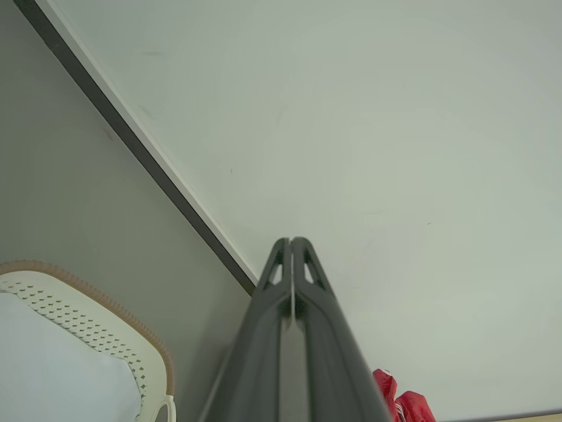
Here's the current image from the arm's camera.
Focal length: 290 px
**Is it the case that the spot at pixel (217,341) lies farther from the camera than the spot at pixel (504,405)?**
Nope.

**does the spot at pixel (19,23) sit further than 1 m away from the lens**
Nope.

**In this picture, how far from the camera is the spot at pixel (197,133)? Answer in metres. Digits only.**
0.67

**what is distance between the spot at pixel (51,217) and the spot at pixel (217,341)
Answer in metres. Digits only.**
0.50

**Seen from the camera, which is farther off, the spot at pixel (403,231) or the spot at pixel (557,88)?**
spot at pixel (403,231)

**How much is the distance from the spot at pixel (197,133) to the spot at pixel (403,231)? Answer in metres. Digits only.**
0.58

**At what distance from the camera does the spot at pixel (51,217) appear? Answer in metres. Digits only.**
0.49

